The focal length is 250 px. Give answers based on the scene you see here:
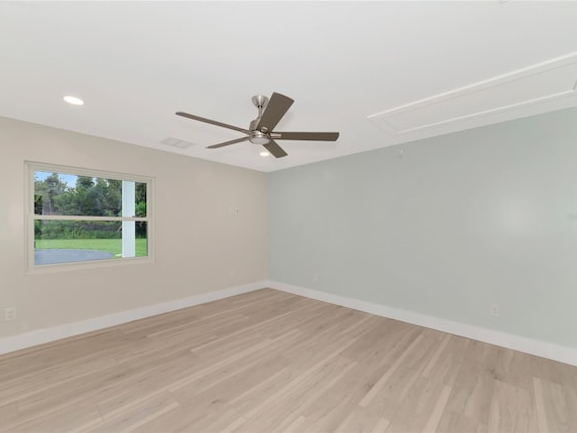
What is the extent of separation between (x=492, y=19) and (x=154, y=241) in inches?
168

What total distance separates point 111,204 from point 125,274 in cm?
103

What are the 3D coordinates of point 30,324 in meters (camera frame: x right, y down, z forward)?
(-2.92, 1.23, 2.77)

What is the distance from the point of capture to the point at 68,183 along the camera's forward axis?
125 inches

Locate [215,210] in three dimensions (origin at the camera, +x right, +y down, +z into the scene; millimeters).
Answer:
(-1340, -103, 4613)

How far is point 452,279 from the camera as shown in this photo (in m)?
3.33

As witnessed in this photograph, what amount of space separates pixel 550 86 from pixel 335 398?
10.4ft

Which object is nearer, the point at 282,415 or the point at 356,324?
the point at 282,415

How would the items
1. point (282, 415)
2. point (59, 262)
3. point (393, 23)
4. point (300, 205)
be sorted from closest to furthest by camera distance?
point (393, 23), point (282, 415), point (59, 262), point (300, 205)

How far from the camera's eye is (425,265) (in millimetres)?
3541

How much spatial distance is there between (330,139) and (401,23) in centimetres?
97

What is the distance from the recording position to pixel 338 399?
80.6 inches

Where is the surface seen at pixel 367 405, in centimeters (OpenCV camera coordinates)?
(61, 146, 199)

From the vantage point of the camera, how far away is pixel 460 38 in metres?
1.64

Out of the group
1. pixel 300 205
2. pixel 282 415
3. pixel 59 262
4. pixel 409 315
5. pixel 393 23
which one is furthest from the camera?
pixel 300 205

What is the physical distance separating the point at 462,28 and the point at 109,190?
418cm

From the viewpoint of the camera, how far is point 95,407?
6.16 feet

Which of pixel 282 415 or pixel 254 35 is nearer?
pixel 254 35

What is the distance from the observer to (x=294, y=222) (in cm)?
509

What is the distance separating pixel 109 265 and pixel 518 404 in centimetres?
453

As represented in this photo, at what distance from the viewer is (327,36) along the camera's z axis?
1595 millimetres

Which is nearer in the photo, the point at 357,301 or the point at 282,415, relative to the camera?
the point at 282,415

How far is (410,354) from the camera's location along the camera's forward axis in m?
2.77
